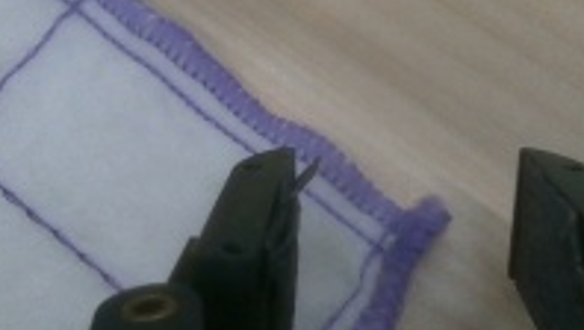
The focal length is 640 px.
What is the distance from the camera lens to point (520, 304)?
11.2cm

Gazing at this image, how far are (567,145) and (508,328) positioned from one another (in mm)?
37

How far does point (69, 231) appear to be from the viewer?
12.4cm

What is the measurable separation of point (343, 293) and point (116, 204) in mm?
46

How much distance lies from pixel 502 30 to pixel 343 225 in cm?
5.3

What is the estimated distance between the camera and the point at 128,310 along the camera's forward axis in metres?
0.07

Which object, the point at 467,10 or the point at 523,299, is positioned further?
the point at 467,10

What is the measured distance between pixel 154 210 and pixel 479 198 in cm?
6.1

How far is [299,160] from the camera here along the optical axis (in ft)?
0.41

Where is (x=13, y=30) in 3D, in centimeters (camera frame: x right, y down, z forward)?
(-5.8, -2.8, 14.0)

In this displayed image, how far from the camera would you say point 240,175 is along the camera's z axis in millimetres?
92

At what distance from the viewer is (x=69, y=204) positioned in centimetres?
12.6

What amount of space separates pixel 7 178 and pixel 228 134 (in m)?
0.04

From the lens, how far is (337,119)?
127 millimetres

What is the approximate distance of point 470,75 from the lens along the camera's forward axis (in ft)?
0.42

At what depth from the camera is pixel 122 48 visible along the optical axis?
13.6 centimetres

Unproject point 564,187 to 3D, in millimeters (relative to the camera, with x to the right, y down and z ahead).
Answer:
(36, 3, 81)

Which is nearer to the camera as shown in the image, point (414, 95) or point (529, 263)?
point (529, 263)

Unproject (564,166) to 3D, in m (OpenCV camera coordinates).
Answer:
(0.038, 0.000, 0.087)

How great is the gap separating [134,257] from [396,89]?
60 millimetres
